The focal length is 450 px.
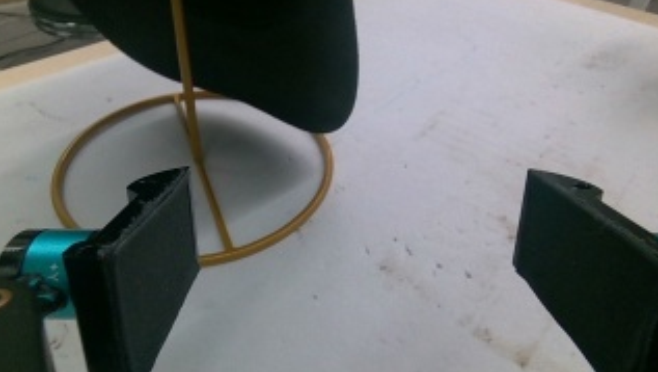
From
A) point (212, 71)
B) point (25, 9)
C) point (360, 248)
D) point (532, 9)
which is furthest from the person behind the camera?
point (25, 9)

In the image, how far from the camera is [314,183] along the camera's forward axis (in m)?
0.262

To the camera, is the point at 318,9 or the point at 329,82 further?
the point at 329,82

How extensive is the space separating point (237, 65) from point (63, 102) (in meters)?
0.157

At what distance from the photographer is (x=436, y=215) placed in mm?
251

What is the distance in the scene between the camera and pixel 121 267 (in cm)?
7.0

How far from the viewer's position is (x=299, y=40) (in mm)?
213

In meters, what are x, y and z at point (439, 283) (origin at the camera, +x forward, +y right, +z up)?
(0.215, 0.052, -0.046)

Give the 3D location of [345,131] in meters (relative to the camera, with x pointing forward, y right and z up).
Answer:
(0.306, 0.011, 0.036)

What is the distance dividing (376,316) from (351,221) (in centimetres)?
5.9

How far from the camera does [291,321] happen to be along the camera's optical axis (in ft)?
0.635

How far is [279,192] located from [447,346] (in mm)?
120

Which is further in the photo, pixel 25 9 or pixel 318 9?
pixel 25 9

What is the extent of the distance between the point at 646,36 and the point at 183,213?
0.570 m

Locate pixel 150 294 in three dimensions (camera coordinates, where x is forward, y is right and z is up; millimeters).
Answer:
(79, -32, -19)

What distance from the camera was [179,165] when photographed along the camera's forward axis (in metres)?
0.266

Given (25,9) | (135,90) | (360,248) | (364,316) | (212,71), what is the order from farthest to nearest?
(25,9), (135,90), (212,71), (360,248), (364,316)

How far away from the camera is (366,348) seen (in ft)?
0.611

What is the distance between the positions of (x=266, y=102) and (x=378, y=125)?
0.095 m

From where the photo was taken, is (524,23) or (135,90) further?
(524,23)

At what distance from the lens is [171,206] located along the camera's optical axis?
8.8 cm

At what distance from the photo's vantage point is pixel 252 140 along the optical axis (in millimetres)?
291

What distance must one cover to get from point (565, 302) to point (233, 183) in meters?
0.197
